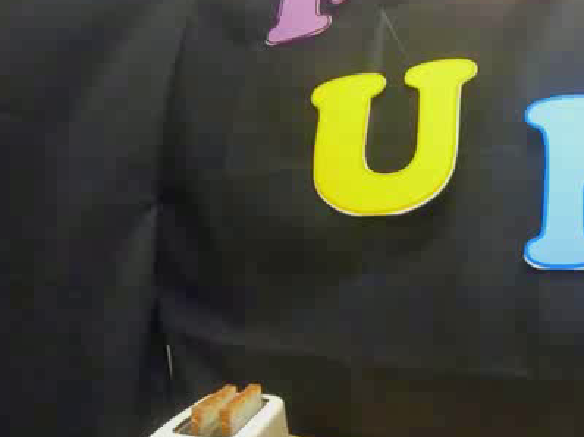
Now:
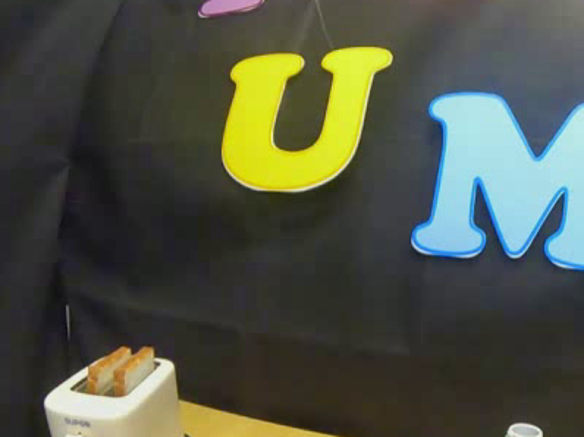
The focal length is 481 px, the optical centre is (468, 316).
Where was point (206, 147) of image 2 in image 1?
[296, 175]
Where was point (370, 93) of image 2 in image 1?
[460, 105]
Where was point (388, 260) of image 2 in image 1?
[501, 278]
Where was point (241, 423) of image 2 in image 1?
out of view
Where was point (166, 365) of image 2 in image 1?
[274, 402]
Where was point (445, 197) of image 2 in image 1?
[555, 207]
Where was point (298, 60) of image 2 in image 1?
[379, 79]
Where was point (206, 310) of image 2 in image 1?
[314, 341]
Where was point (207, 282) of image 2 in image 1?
[314, 312]
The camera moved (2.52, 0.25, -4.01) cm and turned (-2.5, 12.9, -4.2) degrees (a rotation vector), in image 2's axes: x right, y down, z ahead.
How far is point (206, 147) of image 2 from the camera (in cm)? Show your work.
Match in image 1: (296, 175)
Lens distortion: too large to triangulate
Depth ≈ 76.9 cm
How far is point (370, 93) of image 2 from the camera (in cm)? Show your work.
Match in image 1: (460, 105)
Lens distortion: too large to triangulate
Depth ≈ 72.7 cm
